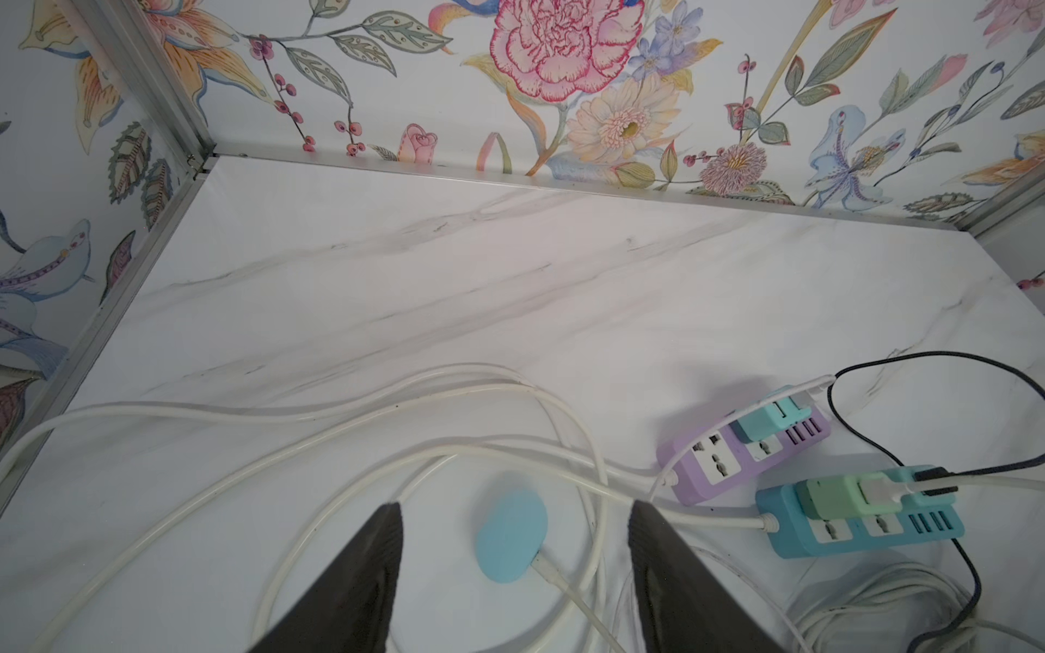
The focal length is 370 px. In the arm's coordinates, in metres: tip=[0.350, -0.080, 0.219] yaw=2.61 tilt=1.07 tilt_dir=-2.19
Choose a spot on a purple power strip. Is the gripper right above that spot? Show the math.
Purple power strip: at (731, 461)
Where the gripper would land: (476, 559)
Gap right in the image ≈ 0.205 m
Gap up in the image ≈ 0.065 m
Image right, in the arm's axes = (cos(yaw), sin(yaw)) = (cos(2.61), sin(2.61)) = (-0.862, 0.507)
Image up, in the arm's axes = (-sin(yaw), cos(yaw)) = (-0.507, -0.862)
Move = gap right × image right + gap up × image up = 0.205 × (-0.862, 0.507) + 0.065 × (-0.507, -0.862) = (-0.210, 0.048) m
Target = tip + move = (0.350, -0.080) + (-0.210, 0.048) = (0.140, -0.032) m
Length of the move = √((-0.210)² + 0.048²) = 0.215 m
Lined up (within 0.02 m)? 0.215 ≥ 0.02, so no
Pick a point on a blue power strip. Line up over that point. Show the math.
Blue power strip: at (927, 522)
Where the gripper would land: (476, 559)
Gap right in the image ≈ 0.367 m
Gap up in the image ≈ 0.025 m
Image right, in the arm's axes = (cos(yaw), sin(yaw)) = (cos(2.61), sin(2.61)) = (-0.862, 0.507)
Image up, in the arm's axes = (-sin(yaw), cos(yaw)) = (-0.507, -0.862)
Move = gap right × image right + gap up × image up = 0.367 × (-0.862, 0.507) + 0.025 × (-0.507, -0.862) = (-0.329, 0.165) m
Target = tip + move = (0.350, -0.080) + (-0.329, 0.165) = (0.021, 0.085) m
Length of the move = √((-0.329)² + 0.165²) = 0.368 m
Lined up already (within 0.02 m)? 0.368 ≥ 0.02, so no
